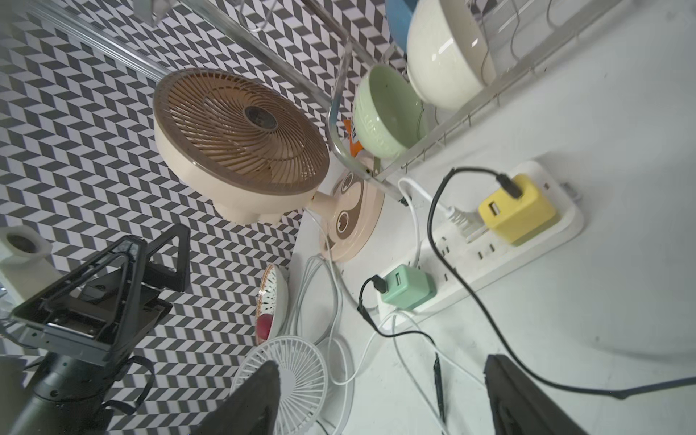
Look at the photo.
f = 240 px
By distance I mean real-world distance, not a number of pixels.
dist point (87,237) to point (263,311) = 0.403 meters.
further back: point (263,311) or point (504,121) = Point (263,311).
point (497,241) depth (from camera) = 0.219 meters.
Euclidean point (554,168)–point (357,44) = 0.333 meters.
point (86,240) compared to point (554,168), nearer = Point (554,168).
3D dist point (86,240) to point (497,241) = 0.763 meters.
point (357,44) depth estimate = 0.392 meters.
